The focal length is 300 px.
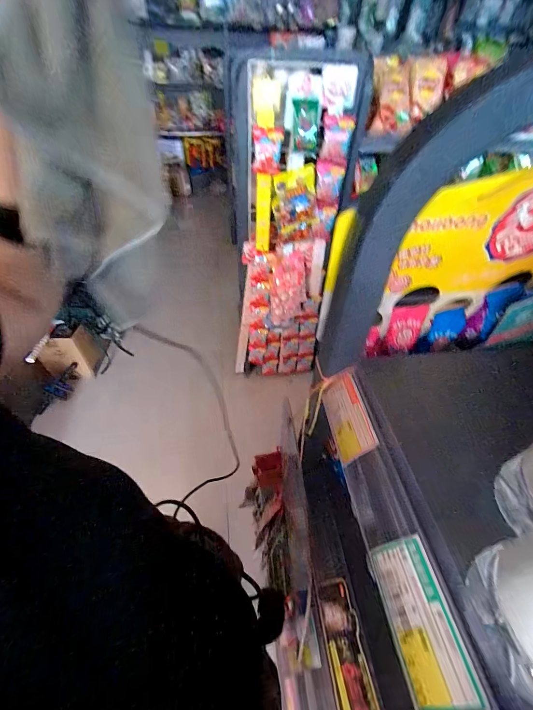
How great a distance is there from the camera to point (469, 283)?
28.0 centimetres

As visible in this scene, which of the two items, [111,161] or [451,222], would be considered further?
[451,222]

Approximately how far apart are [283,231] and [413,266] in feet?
3.323

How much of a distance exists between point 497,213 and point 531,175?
0.026 metres

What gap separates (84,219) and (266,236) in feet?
3.656

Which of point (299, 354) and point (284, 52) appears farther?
point (299, 354)

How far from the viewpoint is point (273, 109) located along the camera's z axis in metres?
1.028

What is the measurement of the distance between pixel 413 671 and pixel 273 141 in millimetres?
1235

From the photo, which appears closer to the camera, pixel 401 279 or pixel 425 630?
pixel 425 630

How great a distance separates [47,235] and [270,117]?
3.655 ft

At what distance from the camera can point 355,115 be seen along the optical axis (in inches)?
38.82

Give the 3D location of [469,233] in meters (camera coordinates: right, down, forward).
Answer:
(0.155, -0.093, 0.230)

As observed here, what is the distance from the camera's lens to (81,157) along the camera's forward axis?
196 millimetres

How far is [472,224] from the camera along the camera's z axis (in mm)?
224

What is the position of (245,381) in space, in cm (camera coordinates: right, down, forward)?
(-12.5, 16.0, 183.2)

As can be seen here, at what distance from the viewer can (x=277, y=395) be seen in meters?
1.739

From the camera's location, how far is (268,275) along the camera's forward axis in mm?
1326

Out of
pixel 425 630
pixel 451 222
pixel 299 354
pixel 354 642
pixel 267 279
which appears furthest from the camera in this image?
pixel 299 354

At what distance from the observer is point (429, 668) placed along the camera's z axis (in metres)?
0.156

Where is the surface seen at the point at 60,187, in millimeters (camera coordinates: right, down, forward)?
(-148, -120, 216)

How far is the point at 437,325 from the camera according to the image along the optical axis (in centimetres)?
31.4

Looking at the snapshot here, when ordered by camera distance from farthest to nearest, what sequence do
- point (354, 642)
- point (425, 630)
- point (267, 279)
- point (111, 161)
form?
1. point (267, 279)
2. point (354, 642)
3. point (111, 161)
4. point (425, 630)

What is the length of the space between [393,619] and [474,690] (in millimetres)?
44
